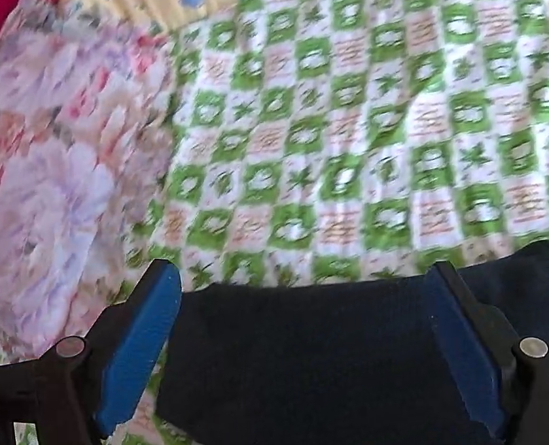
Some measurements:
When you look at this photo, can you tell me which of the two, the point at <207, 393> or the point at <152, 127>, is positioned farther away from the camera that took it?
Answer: The point at <152, 127>
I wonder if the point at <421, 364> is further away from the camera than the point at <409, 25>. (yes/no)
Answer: No
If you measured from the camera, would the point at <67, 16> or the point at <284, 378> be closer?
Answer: The point at <284, 378>
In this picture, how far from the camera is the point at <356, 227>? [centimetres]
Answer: 32.9 centimeters
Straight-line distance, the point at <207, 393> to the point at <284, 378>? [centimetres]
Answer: 5.7 centimeters
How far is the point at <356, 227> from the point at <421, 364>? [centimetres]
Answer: 12.9 centimeters
